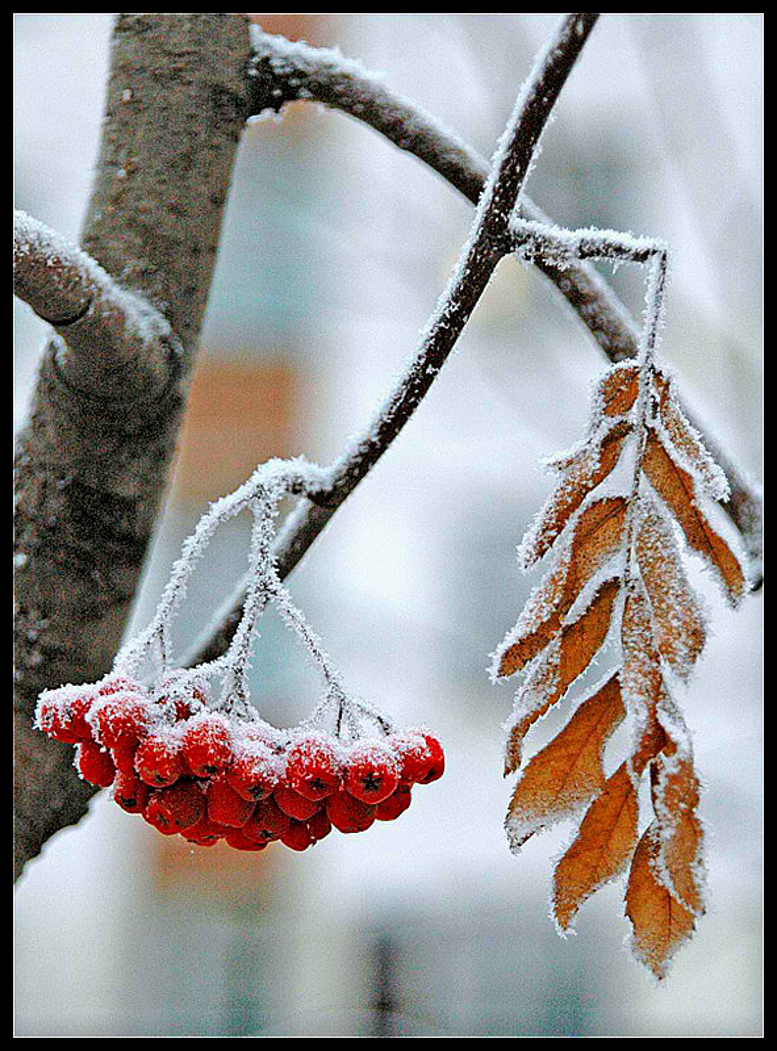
How much extra depth does the point at <49, 543> have over the cluster of red berry located at <233, 766> (centimeters)? 9.0
How far off is the cluster of red berry located at <233, 766> from the point at <126, 200> (centimeters)? 15.7
Which is the closer of the two, the point at <126, 200> or the dried leaf located at <677, 813>? dried leaf located at <677, 813>
The dried leaf located at <677, 813> and the point at <613, 516>: distance (centimeters)? 5.7
please estimate depth for the point at <420, 128>
(Unit: centimeters) 37.8
Based on this photo, what's the distance between the point at <420, 128> and the point at <49, 543> (centimeters)? 13.6
What distance separates the point at <613, 516> from the camera (centimeters)? 30.3
